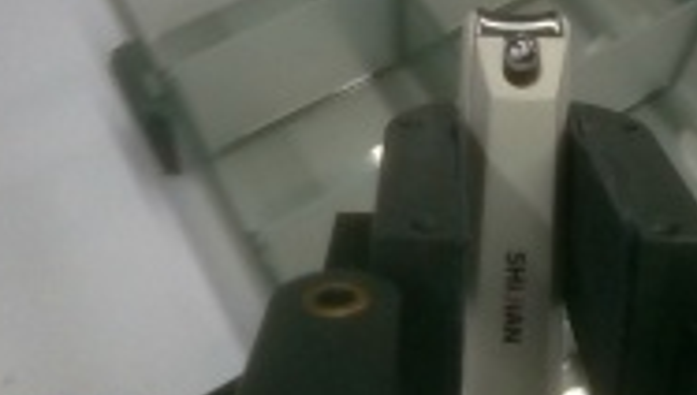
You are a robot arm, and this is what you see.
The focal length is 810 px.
distance from camera to the white nail clipper (millimetres): 85
the spot at (609, 72) camera range (millimetres): 196
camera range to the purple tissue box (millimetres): can't see any purple tissue box
